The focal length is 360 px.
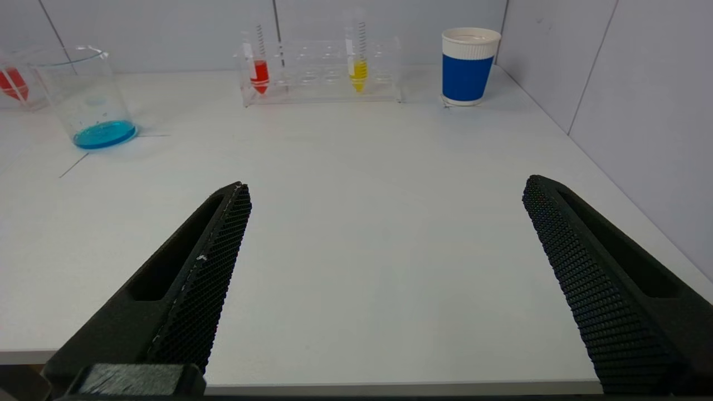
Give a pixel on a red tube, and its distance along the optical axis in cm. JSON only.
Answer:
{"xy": [260, 69], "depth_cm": 52.4}

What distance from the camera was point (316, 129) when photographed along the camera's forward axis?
0.47m

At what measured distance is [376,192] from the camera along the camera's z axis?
36.3 centimetres

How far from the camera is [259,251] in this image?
30.3 cm

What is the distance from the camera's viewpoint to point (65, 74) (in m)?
0.40

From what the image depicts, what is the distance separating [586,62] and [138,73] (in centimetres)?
74.4

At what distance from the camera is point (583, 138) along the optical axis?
41.8 cm

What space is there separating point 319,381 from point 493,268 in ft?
0.51

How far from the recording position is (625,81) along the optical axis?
0.35m

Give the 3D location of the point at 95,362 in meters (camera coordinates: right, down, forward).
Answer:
(-0.047, 0.028, 0.064)

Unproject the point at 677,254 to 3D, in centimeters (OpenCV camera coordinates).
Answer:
(25.5, 4.0, 28.8)

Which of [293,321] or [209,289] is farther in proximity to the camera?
[293,321]

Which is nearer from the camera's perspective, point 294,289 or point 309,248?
point 294,289

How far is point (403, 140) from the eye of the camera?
1.468ft

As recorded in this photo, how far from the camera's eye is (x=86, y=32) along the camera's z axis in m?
0.65

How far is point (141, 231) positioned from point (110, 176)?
0.12 metres

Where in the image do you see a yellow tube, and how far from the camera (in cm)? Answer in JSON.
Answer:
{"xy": [359, 67], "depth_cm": 51.9}

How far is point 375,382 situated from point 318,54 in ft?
1.97

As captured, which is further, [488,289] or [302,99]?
[302,99]

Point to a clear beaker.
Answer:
(89,100)
